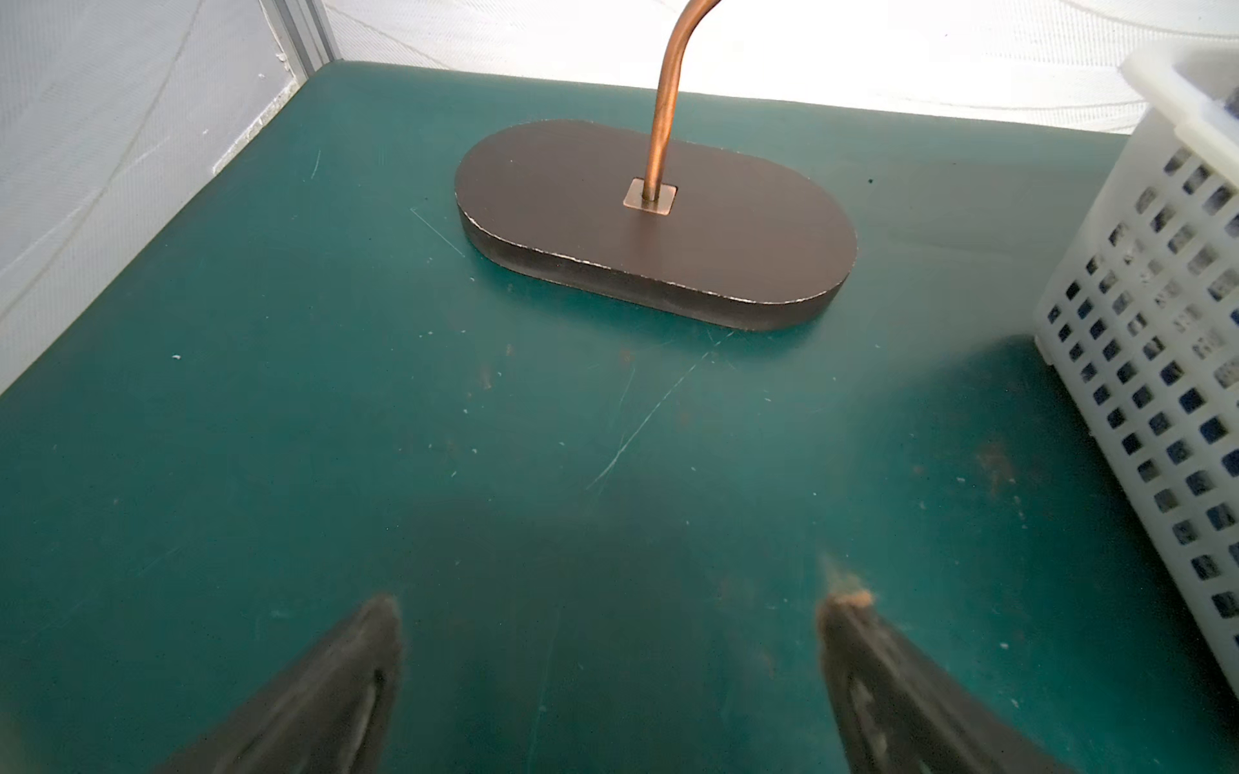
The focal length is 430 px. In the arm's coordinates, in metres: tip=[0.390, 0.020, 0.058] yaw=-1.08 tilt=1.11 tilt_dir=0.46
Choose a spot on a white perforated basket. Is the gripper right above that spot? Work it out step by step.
White perforated basket: pixel (1129, 291)
Spot straight below the gripper: (608, 653)
Gap right in the image ≈ 0.192 m
Gap up in the image ≈ 0.103 m
Image right, in the arm's axes = (cos(yaw), sin(yaw)) = (cos(-1.08), sin(-1.08)) = (0.471, -0.882)
Image up, in the arm's axes = (-sin(yaw), cos(yaw)) = (0.882, 0.471)
Move = gap right × image right + gap up × image up = 0.192 × (0.471, -0.882) + 0.103 × (0.882, 0.471) = (0.181, -0.121) m
Target = tip + move = (0.390, 0.020) + (0.181, -0.121) = (0.571, -0.101) m
Distance to move = √(0.181² + (-0.121)²) = 0.218 m
Lined up (within 0.02 m)? 0.218 ≥ 0.02, so no
